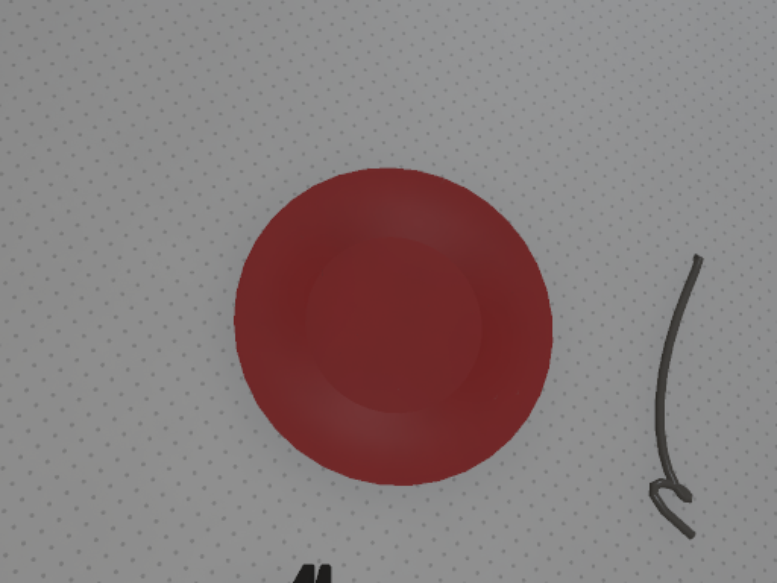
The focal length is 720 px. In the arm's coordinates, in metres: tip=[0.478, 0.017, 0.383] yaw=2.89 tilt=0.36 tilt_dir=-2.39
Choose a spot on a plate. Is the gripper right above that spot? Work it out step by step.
Plate: at (393, 327)
Spot straight below the gripper: (276, 511)
Error right in the picture ≈ 0.069 m
Error up in the picture ≈ 0.114 m
Picture right, in the arm's axes = (cos(yaw), sin(yaw)) = (cos(2.89), sin(2.89)) = (-0.969, 0.249)
Picture up, in the arm's axes = (-sin(yaw), cos(yaw)) = (-0.249, -0.969)
Move = error right × picture right + error up × picture up = 0.069 × (-0.969, 0.249) + 0.114 × (-0.249, -0.969) = (-0.095, -0.093) m
New position = tip + move = (0.478, 0.017) + (-0.095, -0.093) = (0.383, -0.076) m
Distance to move = √((-0.095)² + (-0.093)²) = 0.133 m
Lined up (within 0.02 m)? 0.133 ≥ 0.02, so no
